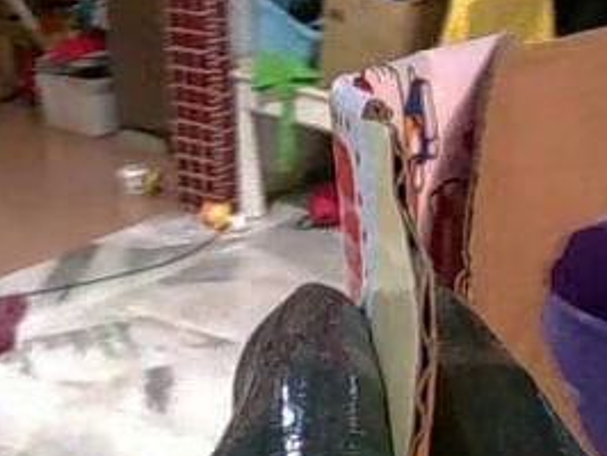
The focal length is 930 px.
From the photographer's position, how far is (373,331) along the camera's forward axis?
78 mm

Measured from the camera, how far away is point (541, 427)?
72mm

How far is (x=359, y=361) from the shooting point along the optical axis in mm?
72

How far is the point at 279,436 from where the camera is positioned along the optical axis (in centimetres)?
6.5

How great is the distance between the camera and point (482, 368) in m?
0.072
